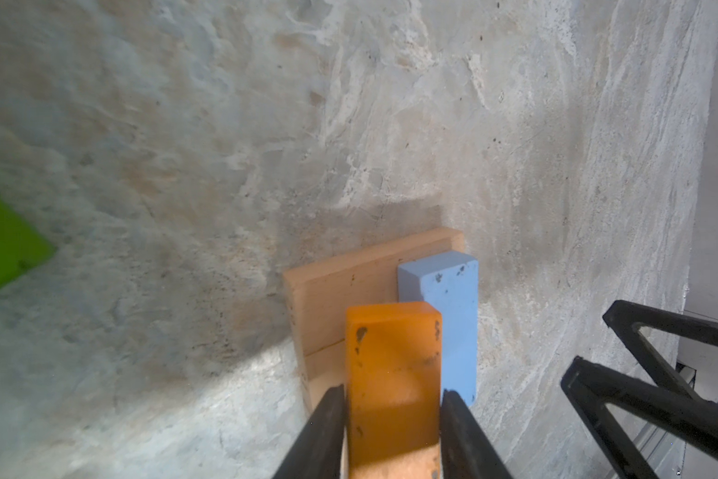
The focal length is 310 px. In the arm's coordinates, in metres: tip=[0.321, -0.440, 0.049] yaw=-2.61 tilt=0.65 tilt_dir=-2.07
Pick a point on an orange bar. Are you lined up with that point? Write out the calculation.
Orange bar: at (392, 332)
Spot straight below the gripper: (388, 404)
Gap right in the image ≈ -0.003 m
Gap up in the image ≈ 0.025 m
Image right, in the arm's axes = (cos(yaw), sin(yaw)) = (cos(-2.61), sin(-2.61)) = (-0.862, -0.507)
Image up, in the arm's axes = (-sin(yaw), cos(yaw)) = (0.507, -0.862)
Move = gap right × image right + gap up × image up = -0.003 × (-0.862, -0.507) + 0.025 × (0.507, -0.862) = (0.015, -0.020) m
New position = tip + move = (0.321, -0.440) + (0.015, -0.020) = (0.336, -0.460) m
Length of the move = √(0.015² + (-0.020)²) = 0.025 m
Lined up (within 0.02 m)? 0.025 ≥ 0.02, so no
